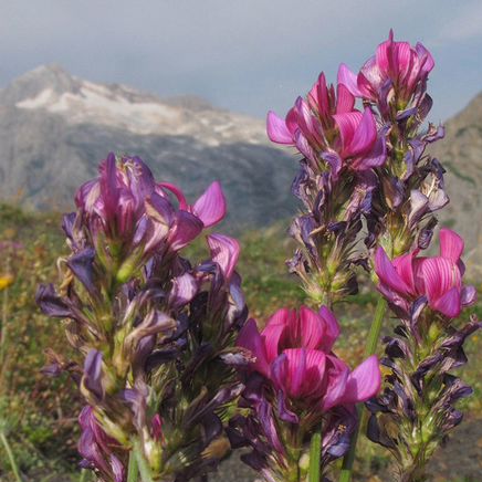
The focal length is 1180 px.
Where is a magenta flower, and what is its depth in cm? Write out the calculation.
Location: (307, 360)
Edges: (245, 324), (370, 397)
Apparent size = sqrt((370 - 245)**2 + (397 - 324)**2) = 145 px
Physical size ~ 2.9 cm
Depth = focal length * physical size / apparent size = 1180 * 2.9 / 145 = 23.6 cm
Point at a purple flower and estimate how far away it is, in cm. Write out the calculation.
Location: (329, 128)
Edges: (270, 112), (385, 147)
Apparent size = sqrt((385 - 270)**2 + (147 - 112)**2) = 120 px
Physical size ~ 3.0 cm
Depth = focal length * physical size / apparent size = 1180 * 3.0 / 120 = 29.5 cm
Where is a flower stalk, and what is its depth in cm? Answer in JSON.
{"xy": [348, 458], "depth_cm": 26.1}
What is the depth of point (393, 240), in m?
0.300
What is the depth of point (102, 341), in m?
0.223
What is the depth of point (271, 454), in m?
0.254
